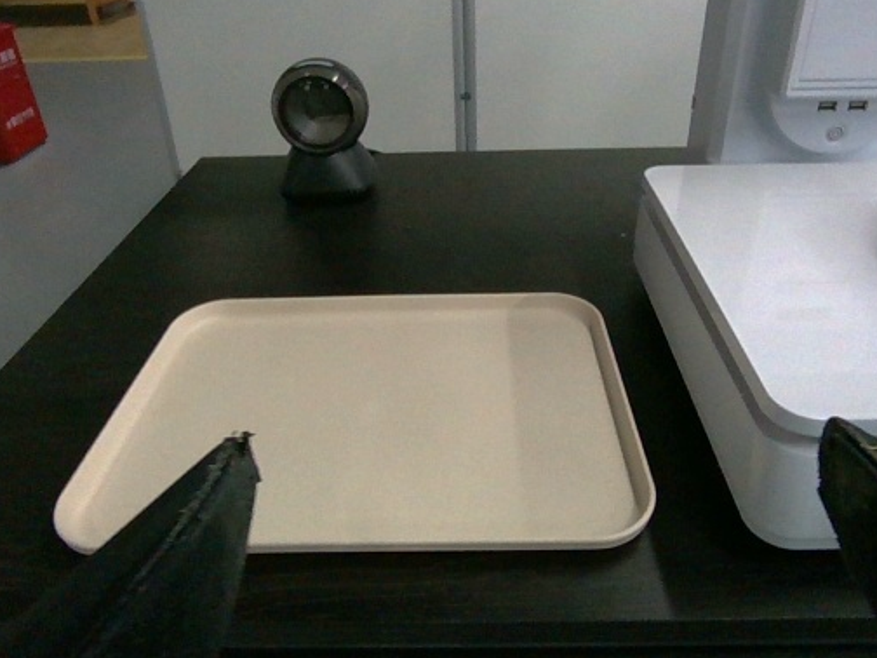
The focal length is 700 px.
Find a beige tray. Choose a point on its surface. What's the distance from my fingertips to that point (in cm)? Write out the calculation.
Where the fingertips would meet: pixel (531, 444), depth: about 10.0 cm
Beige tray: pixel (416, 422), depth: about 42.1 cm
Ahead = object depth - fingertip depth = 42.1 - 10.0 = 32.1 cm
Right of the fingertips: about -4.1 cm
Down from the fingertips: about 5.9 cm
Total distance = sqrt(ahead^2 + right^2 + down^2) = sqrt(32.1^2 + (-4.1)^2 + 5.9^2) = 32.9 cm
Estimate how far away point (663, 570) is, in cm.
33.1
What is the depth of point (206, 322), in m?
0.522
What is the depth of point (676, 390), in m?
0.436
